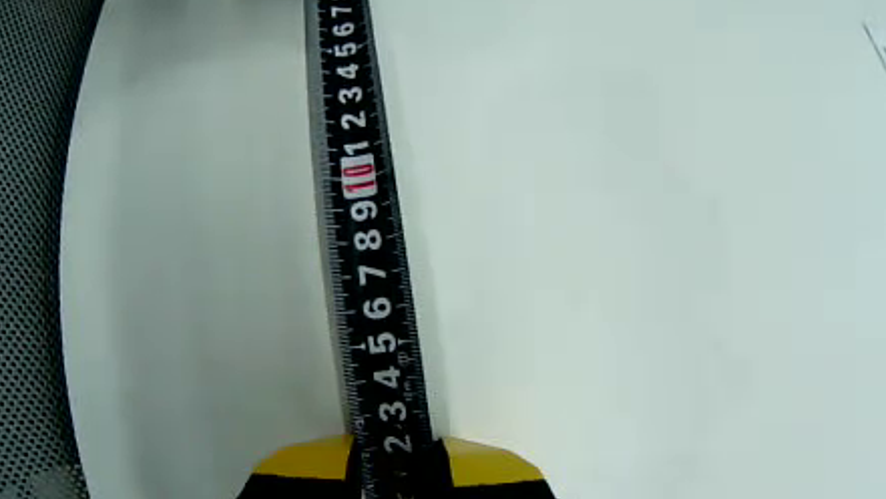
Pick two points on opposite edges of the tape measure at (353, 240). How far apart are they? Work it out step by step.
Real size ≈ 2.4 cm
Endpoints: (322, 245), (402, 233)
Size in pixels = √((402 - 322)² + (245 - 233)²) = 81 px
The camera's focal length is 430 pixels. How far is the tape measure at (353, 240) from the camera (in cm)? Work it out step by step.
Distance from the camera = focal length · real size / size in pixels = 430 · 2.4 / 81 = 12.7 cm
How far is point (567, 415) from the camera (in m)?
0.125
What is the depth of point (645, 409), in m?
0.122
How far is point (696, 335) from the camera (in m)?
0.126
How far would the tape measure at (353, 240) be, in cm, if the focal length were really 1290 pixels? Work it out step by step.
Distance from the camera = focal length · real size / size in pixels = 1290 · 2.4 / 81 = 38.2 cm
